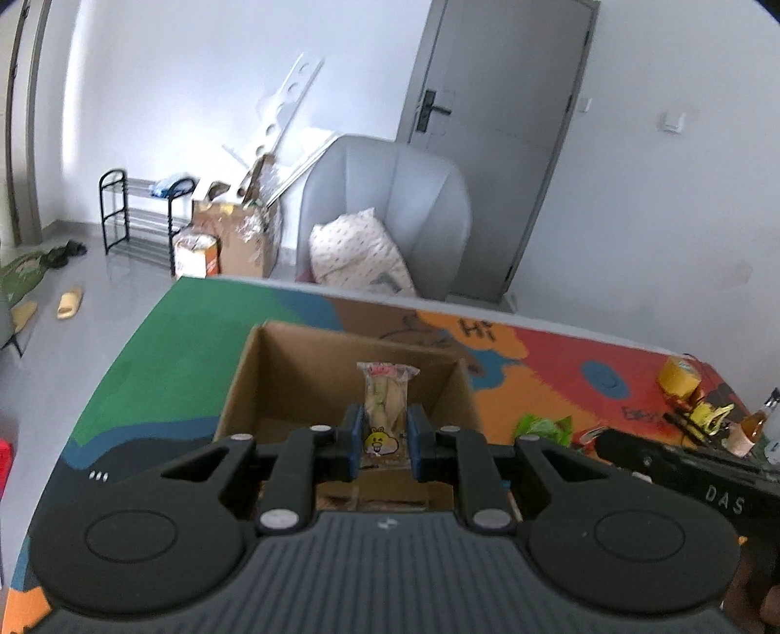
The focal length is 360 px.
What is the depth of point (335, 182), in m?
0.913
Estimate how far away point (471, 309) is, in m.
0.547
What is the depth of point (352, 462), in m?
0.100
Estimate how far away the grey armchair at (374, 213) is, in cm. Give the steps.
Real size: about 44.8 cm
Edge pixels: (301, 202), (470, 229)
Size in the image = sqrt((470 - 301)^2 + (229 - 202)^2) = 171 px
Distance = focal length * real size / size in the image = 360 * 44.8 / 171 = 94.3 cm
